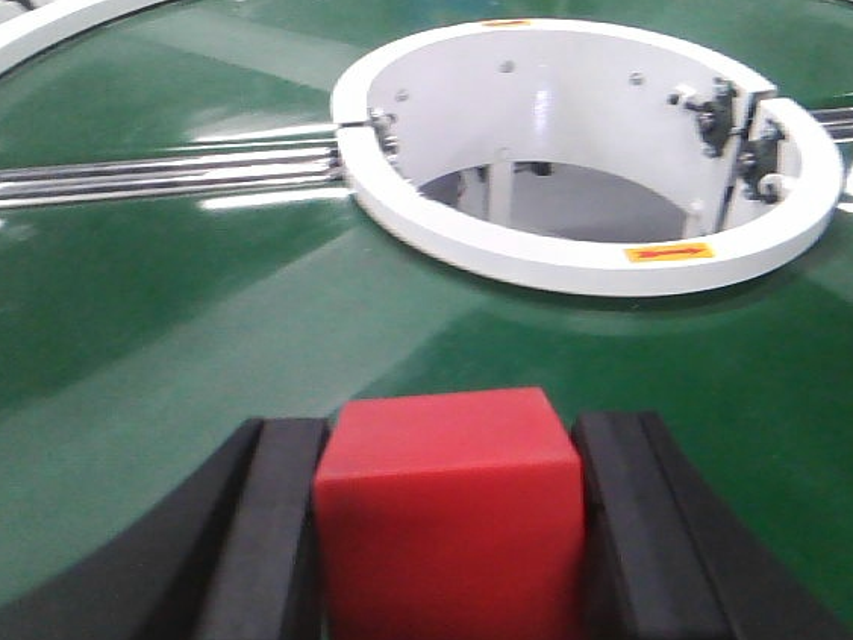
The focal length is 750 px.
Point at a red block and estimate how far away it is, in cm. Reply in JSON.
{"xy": [447, 554], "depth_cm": 10.3}
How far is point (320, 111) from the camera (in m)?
1.003
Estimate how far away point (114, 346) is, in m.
0.632
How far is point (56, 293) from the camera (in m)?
0.685
